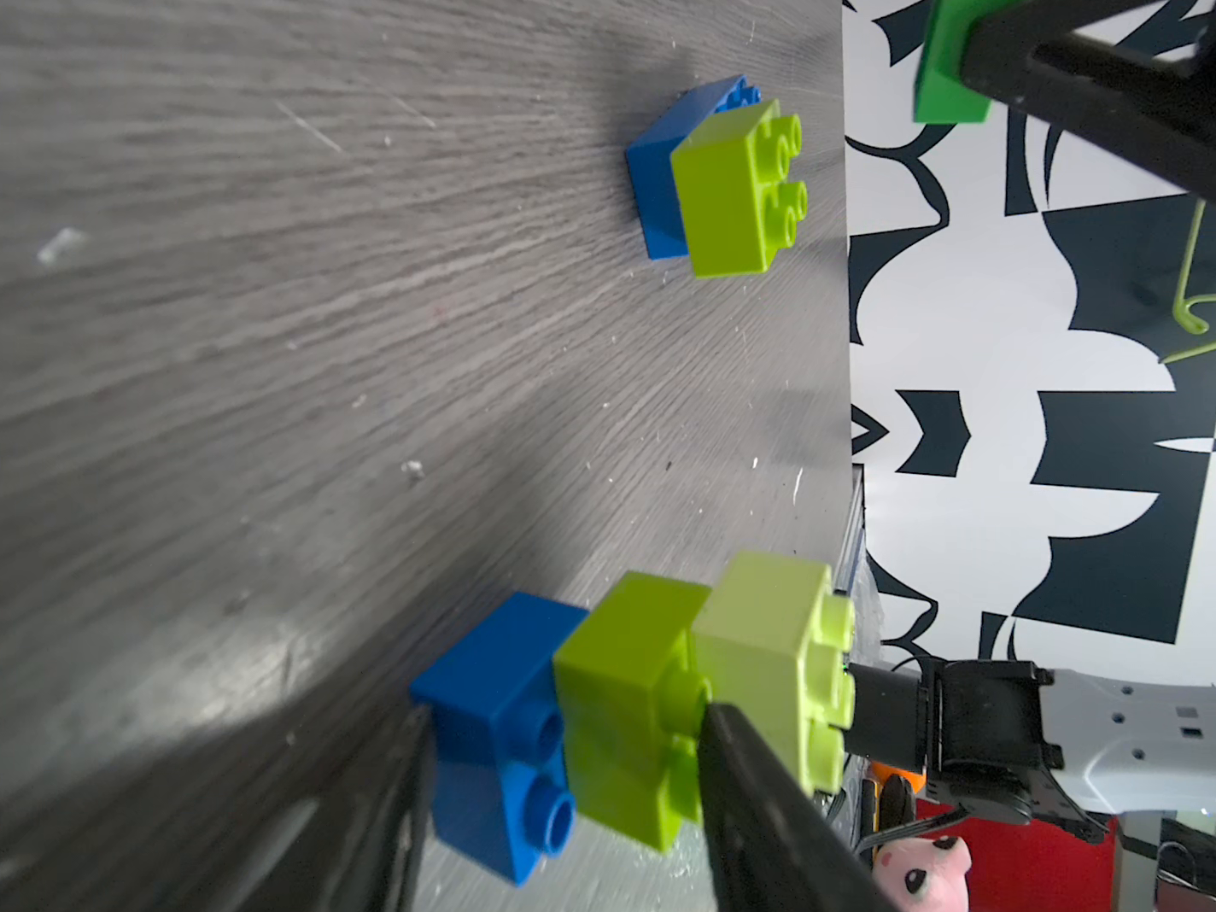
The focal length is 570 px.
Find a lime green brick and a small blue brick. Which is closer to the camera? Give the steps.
Lime green brick: pixel (743, 207), depth ≈ 12.9 cm
Small blue brick: pixel (504, 804), depth ≈ 8.2 cm
Depths: 8.2 < 12.9
Answer: small blue brick
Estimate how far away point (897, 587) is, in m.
0.717
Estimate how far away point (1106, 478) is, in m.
0.567
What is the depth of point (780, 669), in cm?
8.6
